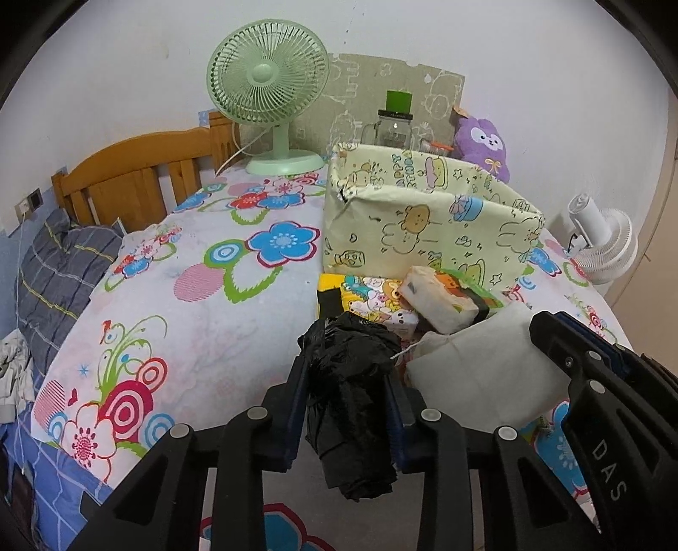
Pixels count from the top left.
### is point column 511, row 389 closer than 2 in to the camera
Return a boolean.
false

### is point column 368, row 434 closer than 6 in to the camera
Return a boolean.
true

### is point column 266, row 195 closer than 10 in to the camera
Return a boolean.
false

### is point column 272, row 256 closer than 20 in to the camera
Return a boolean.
true

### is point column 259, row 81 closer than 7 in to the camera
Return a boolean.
false

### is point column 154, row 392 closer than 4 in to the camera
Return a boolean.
false

